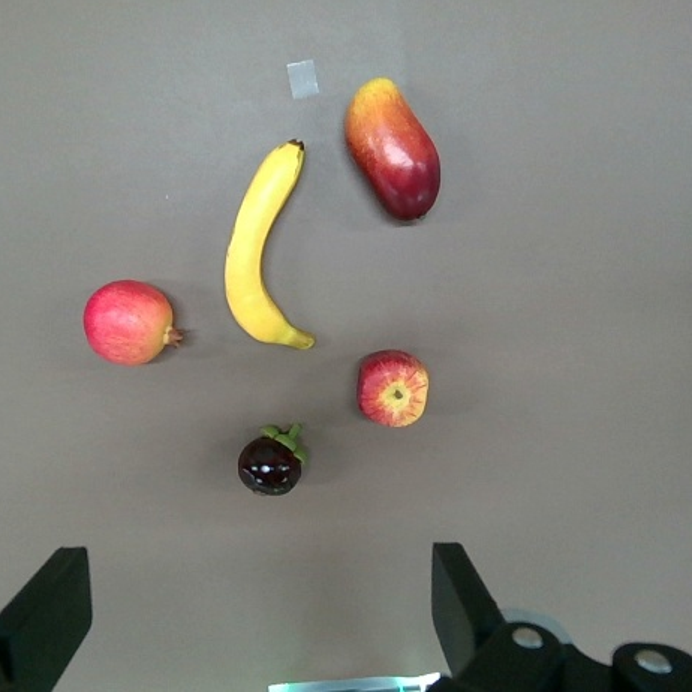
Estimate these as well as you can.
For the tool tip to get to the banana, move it 3.2 cm to the left, 5.6 cm up and 36.9 cm forward.
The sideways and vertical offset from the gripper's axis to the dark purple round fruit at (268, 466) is 2.1 cm to the left and 9.0 cm down.
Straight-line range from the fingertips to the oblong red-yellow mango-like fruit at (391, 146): 39.0 cm.
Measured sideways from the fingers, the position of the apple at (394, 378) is 9.2 cm to the right.
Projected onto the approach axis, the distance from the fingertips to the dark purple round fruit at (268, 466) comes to 37.1 cm.
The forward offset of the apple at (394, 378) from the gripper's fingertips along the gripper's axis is 34.7 cm.
